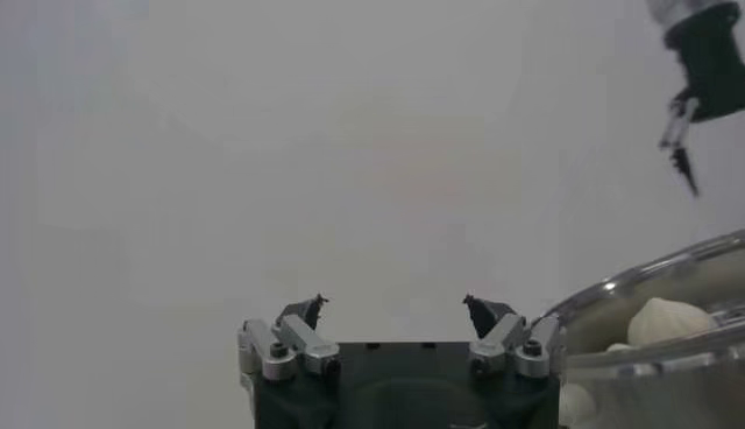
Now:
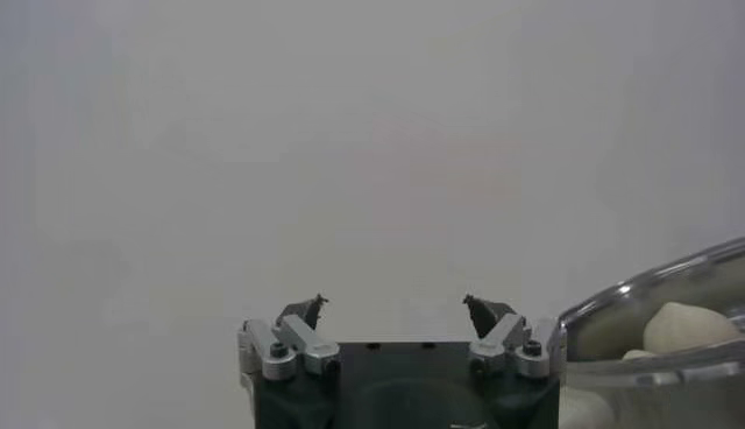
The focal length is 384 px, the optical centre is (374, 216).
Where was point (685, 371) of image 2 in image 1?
[663, 362]
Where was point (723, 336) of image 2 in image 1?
[703, 329]
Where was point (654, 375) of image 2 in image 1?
[635, 367]
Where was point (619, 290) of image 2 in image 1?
[605, 287]
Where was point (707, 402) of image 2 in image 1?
[684, 392]
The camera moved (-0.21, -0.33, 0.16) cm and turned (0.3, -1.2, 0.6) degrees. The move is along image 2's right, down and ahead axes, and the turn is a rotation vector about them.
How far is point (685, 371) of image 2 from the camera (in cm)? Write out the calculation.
Same point in image 1: (663, 362)
Lens distortion: small
Corrected for the turn = (663, 362) rotated by (-0.3, 1.2, -0.6) degrees = (678, 364)
Parallax in x = 678 - 685 = -7 px, too small to triangulate
Estimated depth: about 21.6 cm
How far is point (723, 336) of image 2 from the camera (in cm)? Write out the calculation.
Same point in image 1: (703, 329)
Lens distortion: small
Corrected for the turn = (703, 329) rotated by (-0.3, 1.2, -0.6) degrees = (719, 330)
Parallax in y = 330 - 336 = -6 px, too small to triangulate
Estimated depth: about 34.2 cm
